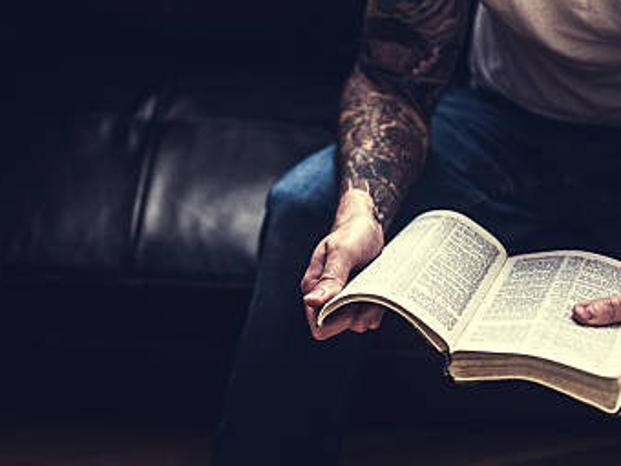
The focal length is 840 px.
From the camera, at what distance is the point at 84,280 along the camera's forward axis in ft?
3.82

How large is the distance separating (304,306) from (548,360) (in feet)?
1.03

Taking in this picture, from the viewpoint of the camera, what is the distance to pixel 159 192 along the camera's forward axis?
123cm

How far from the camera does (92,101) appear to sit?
1.40 m

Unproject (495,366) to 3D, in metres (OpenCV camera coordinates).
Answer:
(0.17, 0.12, 0.79)

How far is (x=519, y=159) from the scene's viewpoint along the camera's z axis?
1.15m

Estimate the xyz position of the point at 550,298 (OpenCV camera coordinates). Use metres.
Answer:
(0.23, 0.06, 0.85)

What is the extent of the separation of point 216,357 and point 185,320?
0.31 feet

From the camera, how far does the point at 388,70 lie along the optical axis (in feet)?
3.66

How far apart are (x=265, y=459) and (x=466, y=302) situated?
12.6 inches

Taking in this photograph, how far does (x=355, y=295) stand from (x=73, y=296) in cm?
54

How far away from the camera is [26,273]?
3.83 ft

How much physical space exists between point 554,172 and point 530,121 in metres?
0.09

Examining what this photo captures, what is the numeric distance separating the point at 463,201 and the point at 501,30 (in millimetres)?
255

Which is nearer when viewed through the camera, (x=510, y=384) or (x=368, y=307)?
(x=368, y=307)

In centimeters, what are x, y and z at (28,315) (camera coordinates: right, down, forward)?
(-41, 12, 120)

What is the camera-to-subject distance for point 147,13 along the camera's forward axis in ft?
4.87

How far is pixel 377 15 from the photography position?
109 cm

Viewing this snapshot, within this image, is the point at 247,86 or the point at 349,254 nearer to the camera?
the point at 349,254

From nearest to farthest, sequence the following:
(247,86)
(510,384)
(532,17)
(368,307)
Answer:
(368,307), (532,17), (510,384), (247,86)

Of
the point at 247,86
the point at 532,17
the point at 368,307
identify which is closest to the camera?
the point at 368,307

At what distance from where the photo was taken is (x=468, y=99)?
1218mm

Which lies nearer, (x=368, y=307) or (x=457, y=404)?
(x=368, y=307)
